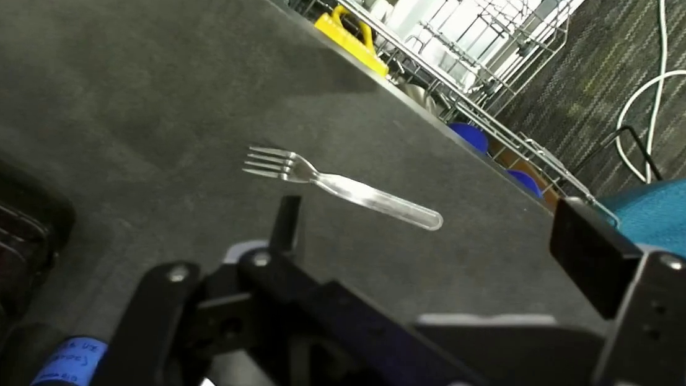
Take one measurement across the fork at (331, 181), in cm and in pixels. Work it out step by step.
Actual size ~ 16.4 cm
Edge pixels: (247, 155), (443, 217)
Apparent size = sqrt((443 - 247)**2 + (217 - 155)**2) = 206 px
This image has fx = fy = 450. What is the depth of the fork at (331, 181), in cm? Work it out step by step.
Distance = focal length * actual size / apparent size = 450 * 16.4 / 206 = 35.8 cm
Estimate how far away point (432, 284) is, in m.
0.394
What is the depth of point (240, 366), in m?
0.448
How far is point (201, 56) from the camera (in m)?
0.323
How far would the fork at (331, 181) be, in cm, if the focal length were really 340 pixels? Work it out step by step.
Distance = focal length * actual size / apparent size = 340 * 16.4 / 206 = 27.1 cm
